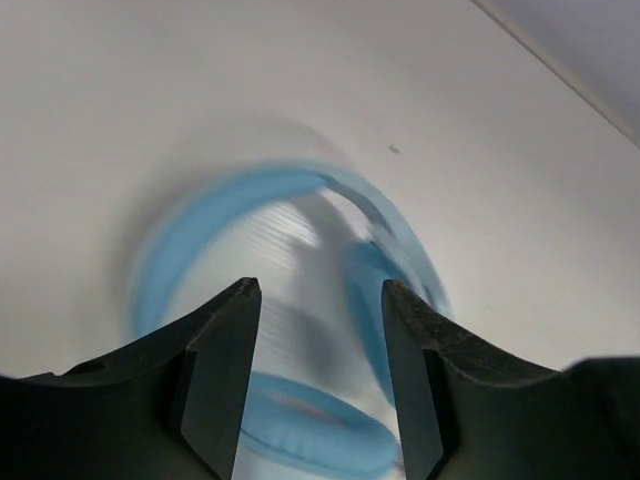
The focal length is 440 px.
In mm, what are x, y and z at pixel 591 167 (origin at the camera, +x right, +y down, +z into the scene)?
(282, -75, 436)

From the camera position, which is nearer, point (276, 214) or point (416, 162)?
point (276, 214)

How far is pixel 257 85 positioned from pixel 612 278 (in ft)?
1.32

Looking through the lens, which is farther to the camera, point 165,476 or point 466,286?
point 466,286

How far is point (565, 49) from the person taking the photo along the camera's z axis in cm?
41.5

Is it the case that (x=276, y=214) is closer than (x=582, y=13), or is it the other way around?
(x=276, y=214)

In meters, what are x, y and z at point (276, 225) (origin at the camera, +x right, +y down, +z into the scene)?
(-0.031, -0.010, 0.315)

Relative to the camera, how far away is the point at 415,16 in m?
0.37

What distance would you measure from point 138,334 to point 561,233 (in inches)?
15.15

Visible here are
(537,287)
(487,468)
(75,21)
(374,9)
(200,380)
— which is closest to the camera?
(487,468)

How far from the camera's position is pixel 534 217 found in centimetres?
40.5

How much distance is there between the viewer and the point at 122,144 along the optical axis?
0.924 feet

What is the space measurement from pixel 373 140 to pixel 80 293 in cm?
23.4

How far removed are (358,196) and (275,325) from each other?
0.12 meters

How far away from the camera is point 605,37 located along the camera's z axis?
1.263 feet

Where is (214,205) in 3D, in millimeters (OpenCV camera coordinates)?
(-71, -23, 297)

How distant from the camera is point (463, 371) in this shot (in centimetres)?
6.9

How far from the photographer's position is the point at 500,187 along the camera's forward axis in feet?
1.28

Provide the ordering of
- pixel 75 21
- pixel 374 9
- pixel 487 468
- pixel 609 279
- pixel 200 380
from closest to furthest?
pixel 487 468 < pixel 200 380 < pixel 75 21 < pixel 374 9 < pixel 609 279

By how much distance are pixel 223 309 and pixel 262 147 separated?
0.717 ft

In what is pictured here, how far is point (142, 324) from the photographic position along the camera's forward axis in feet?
0.91

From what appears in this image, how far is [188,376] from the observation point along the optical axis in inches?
3.31

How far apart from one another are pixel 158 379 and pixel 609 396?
0.209 feet
